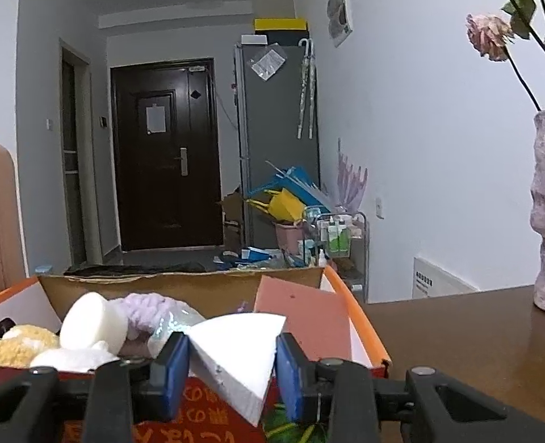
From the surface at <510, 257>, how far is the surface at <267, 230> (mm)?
roughly 2110mm

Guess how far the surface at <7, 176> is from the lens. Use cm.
roughly 42.2cm

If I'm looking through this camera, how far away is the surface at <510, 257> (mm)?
roughly 867mm

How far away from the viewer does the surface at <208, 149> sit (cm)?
roughly 450.0cm

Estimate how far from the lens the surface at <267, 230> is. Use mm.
roughly 2893mm

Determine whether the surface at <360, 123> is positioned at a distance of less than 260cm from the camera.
yes

